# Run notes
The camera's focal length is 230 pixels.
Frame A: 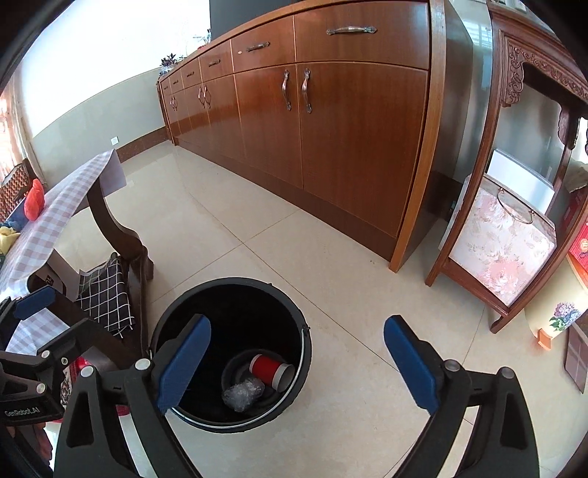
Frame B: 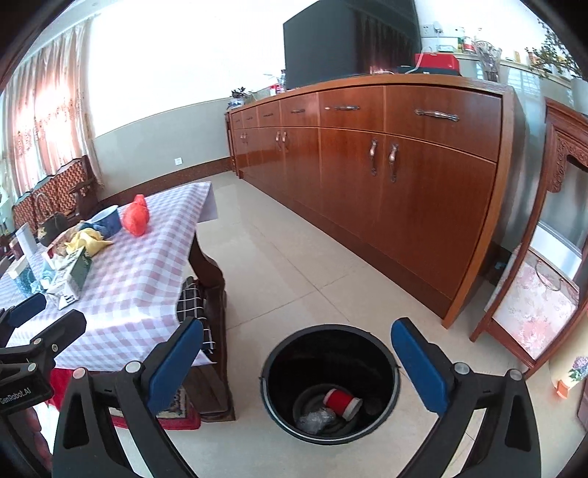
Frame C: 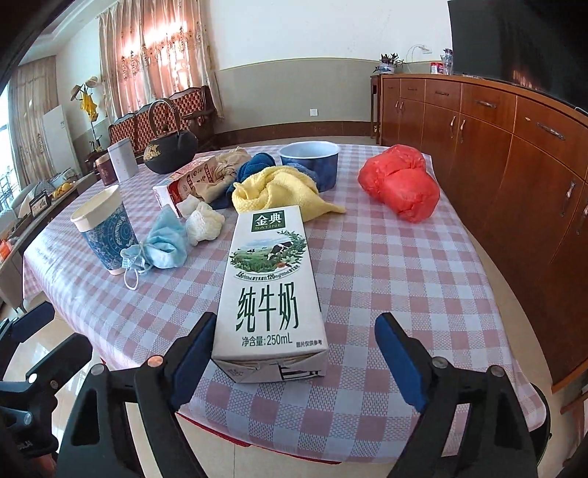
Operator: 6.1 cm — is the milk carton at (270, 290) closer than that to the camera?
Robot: No.
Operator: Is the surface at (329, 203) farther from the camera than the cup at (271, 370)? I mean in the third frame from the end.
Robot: Yes.
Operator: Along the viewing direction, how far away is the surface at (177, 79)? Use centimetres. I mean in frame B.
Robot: 178.5 cm.
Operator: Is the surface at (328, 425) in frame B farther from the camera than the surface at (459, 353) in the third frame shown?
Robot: Yes.
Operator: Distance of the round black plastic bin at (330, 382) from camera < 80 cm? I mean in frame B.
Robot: Yes.
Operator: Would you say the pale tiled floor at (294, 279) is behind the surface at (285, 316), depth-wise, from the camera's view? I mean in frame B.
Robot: Yes.
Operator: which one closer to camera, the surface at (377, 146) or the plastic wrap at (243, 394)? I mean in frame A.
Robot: The plastic wrap at (243, 394).
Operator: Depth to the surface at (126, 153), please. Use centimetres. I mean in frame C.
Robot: 49.0 cm.
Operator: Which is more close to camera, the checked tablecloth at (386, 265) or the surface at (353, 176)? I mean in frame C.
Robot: The checked tablecloth at (386, 265).
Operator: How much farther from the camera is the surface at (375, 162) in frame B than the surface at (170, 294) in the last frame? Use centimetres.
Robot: 54.5 cm.
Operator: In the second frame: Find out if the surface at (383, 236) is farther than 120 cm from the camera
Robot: No.
